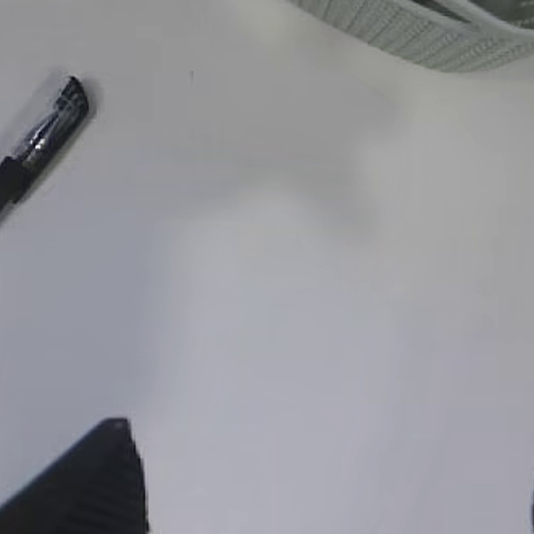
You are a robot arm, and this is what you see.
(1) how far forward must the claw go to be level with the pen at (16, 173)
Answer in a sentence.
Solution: The pen at (16, 173) lies ahead of the gripper tips, along the gripper axis, by 18.6 cm.
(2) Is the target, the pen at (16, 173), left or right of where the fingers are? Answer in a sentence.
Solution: In this image, the pen at (16, 173) sits on the gripper's left.
